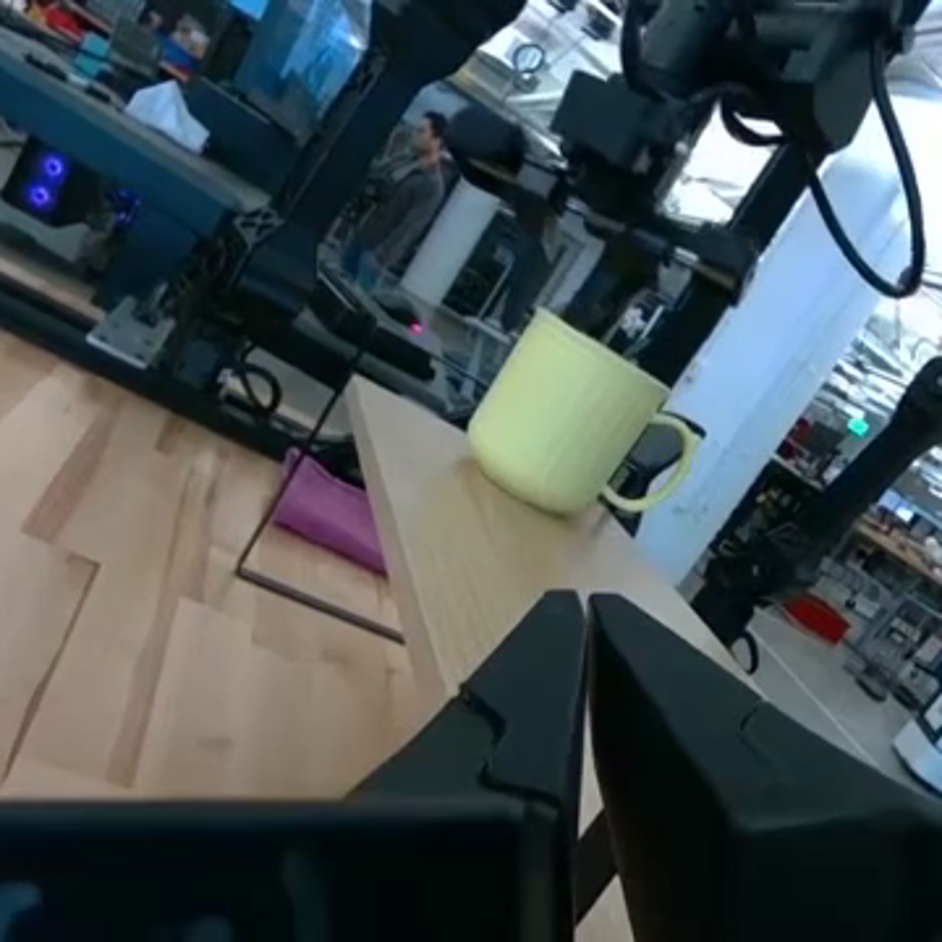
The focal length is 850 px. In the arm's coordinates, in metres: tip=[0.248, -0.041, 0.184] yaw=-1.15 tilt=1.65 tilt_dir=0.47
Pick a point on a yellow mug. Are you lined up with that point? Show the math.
Yellow mug: pixel (569, 406)
Spot straight below the gripper: below the image
Offset right in the image: about 0.034 m
Offset up in the image: about 0.342 m
Image right, in the arm's axes = (cos(yaw), sin(yaw)) = (cos(-1.15), sin(-1.15)) = (0.408, -0.913)
Image up, in the arm's axes = (-sin(yaw), cos(yaw)) = (0.913, 0.408)
Move = offset right * image right + offset up * image up = 0.034 * (0.408, -0.913) + 0.342 * (0.913, 0.408) = (0.326, 0.108) m
Target = tip + move = (0.248, -0.041) + (0.326, 0.108) = (0.574, 0.067) m
Length of the move = sqrt(0.326^2 + 0.108^2) = 0.343 m
Lined up (within 0.02 m)? 0.343 >= 0.02, so no
